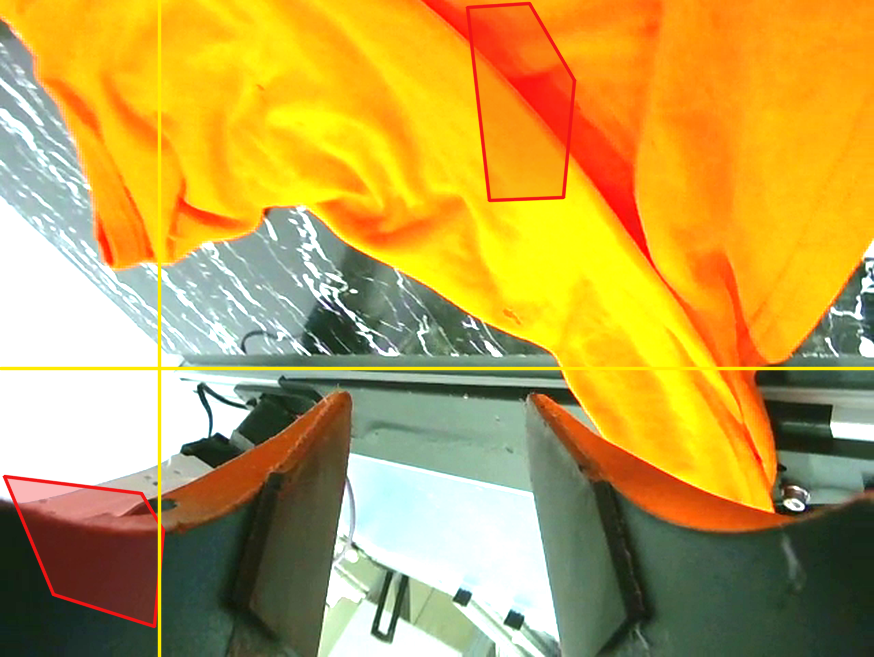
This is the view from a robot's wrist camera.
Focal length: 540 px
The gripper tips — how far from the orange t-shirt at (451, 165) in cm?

13.3 cm

